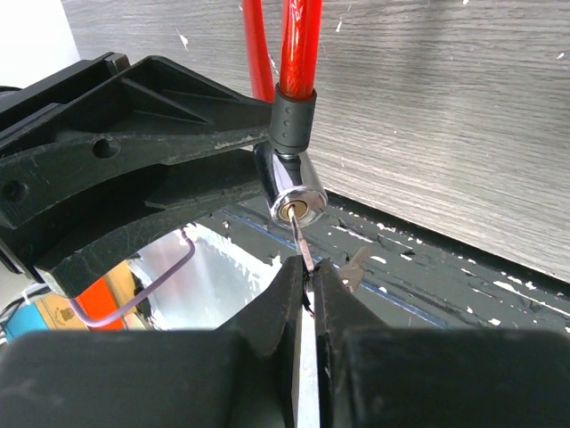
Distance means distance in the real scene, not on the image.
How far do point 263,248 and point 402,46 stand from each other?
247 mm

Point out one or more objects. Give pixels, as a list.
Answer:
- key (301,242)

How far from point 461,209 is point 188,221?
150mm

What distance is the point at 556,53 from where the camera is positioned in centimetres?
15.2

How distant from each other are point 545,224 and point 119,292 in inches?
33.95

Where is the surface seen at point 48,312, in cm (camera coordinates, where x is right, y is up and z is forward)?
(-45.4, -19.0, 77.2)

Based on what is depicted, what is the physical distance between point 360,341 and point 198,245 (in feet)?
1.685

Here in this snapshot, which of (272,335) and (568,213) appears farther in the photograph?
(568,213)

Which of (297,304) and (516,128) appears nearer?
(297,304)

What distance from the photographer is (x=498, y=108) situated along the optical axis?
0.178m

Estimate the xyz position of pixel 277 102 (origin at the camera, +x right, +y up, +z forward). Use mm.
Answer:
(-2, 41, 144)

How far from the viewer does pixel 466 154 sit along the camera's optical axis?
20.0 centimetres

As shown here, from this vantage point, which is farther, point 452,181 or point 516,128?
point 452,181

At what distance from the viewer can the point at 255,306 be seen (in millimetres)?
95

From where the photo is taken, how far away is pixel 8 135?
0.477ft

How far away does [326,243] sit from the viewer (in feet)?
1.060

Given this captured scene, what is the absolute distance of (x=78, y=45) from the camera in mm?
579

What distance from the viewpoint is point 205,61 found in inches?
13.83
